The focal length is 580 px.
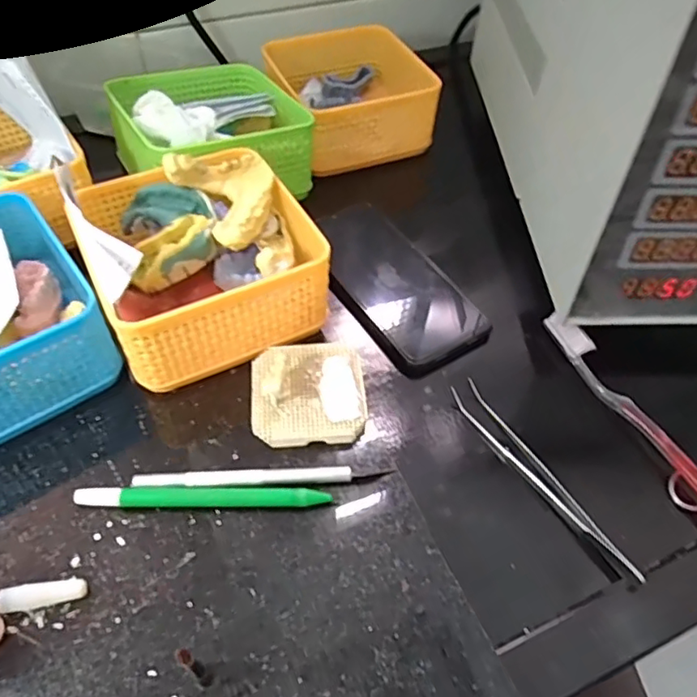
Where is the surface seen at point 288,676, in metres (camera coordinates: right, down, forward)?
(-0.027, 0.147, 0.260)

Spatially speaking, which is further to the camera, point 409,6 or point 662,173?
point 409,6

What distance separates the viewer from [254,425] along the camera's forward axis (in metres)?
0.330

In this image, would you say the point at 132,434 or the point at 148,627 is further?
the point at 132,434

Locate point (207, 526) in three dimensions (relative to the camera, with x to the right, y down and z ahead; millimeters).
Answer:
(-73, 92, 301)

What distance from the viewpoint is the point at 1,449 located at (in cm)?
32.7

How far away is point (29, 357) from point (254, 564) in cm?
15.8

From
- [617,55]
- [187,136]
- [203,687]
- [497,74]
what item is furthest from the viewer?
[497,74]

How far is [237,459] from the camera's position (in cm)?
32.4

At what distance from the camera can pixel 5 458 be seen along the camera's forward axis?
0.324m

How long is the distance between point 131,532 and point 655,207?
0.339 metres

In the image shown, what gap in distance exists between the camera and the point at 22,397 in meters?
0.313

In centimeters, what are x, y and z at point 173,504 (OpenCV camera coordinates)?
(-9.2, 8.2, 30.5)

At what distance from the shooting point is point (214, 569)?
0.288m

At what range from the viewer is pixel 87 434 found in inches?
13.08

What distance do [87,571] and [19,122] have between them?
36.8 centimetres

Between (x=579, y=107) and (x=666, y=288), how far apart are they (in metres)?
0.127

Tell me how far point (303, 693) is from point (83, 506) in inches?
5.67

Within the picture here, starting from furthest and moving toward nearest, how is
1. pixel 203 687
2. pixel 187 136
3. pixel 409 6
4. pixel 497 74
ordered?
pixel 409 6 → pixel 497 74 → pixel 187 136 → pixel 203 687

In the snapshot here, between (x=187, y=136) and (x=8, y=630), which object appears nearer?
(x=8, y=630)

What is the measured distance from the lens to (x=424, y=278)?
1.423 feet

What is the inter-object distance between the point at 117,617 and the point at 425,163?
0.466m

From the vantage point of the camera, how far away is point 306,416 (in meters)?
0.334
